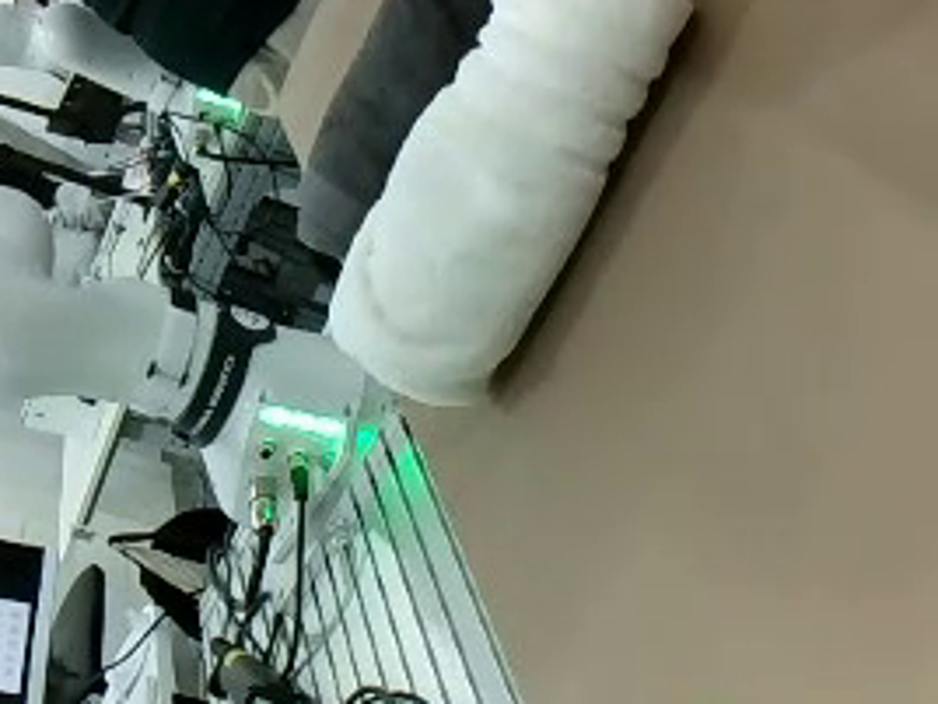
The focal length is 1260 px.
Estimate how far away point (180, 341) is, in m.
1.069
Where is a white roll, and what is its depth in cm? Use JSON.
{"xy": [470, 236], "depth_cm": 51.9}
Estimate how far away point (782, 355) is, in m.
0.398
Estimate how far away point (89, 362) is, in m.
1.043
